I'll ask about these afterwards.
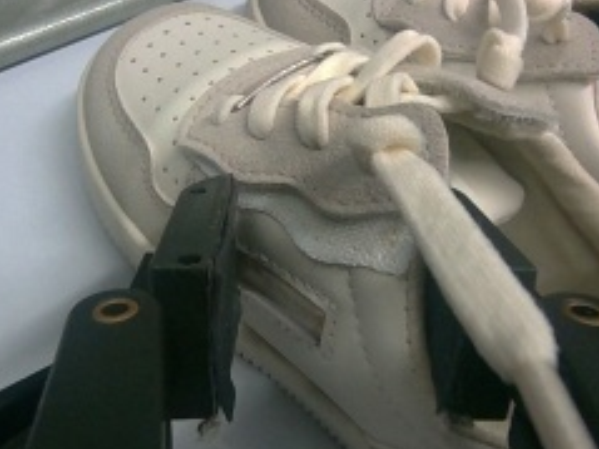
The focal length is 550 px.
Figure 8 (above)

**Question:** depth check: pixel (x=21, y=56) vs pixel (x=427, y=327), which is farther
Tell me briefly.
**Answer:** It's pixel (x=21, y=56).

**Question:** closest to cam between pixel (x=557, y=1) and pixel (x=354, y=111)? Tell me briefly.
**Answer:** It's pixel (x=354, y=111).

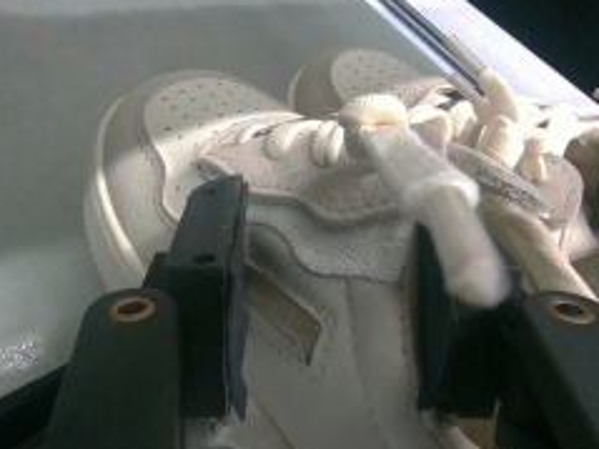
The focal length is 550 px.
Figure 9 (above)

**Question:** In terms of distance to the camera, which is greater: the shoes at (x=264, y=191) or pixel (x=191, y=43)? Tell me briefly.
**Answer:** Pixel (x=191, y=43) is farther.

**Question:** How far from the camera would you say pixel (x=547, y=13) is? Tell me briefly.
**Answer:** I'd say 1218 millimetres.

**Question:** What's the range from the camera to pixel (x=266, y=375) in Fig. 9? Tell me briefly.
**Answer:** I'd estimate 101 millimetres.

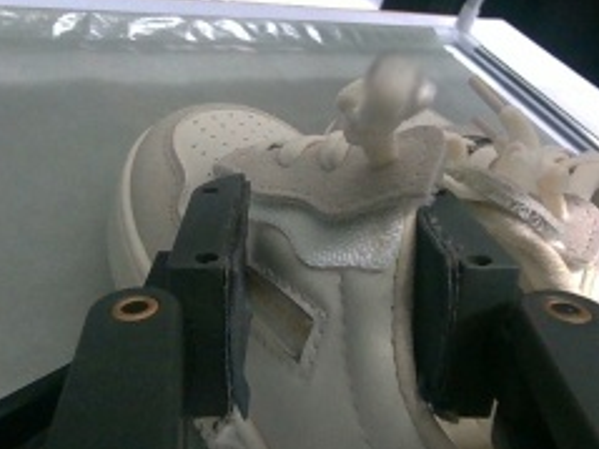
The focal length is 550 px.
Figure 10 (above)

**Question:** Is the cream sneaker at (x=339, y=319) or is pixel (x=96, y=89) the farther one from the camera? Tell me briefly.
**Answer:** Pixel (x=96, y=89).

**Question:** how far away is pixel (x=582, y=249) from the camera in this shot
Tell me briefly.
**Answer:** I'd estimate 110 millimetres.

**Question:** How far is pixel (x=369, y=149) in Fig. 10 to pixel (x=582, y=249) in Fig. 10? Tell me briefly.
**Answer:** They're about 47 millimetres apart.

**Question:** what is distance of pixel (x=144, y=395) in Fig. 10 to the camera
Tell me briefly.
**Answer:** Around 57 millimetres.

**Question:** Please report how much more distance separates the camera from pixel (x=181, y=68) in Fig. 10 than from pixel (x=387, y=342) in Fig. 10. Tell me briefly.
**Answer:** Estimated 171 millimetres.

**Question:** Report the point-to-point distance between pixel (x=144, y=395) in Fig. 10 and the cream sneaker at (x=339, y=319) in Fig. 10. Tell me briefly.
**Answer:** Looks like 44 millimetres.

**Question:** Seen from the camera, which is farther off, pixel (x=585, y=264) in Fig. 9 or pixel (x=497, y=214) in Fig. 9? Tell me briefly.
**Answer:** Pixel (x=585, y=264) in Fig. 9 lies farther out.

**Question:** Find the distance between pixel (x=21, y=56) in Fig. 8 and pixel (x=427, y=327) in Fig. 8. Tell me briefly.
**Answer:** About 154 millimetres apart.

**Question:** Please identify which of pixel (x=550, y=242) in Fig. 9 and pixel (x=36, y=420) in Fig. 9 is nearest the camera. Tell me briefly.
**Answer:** The closer one is pixel (x=36, y=420) in Fig. 9.

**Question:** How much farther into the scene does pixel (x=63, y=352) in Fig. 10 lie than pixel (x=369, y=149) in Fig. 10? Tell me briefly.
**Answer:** That's about 37 millimetres.

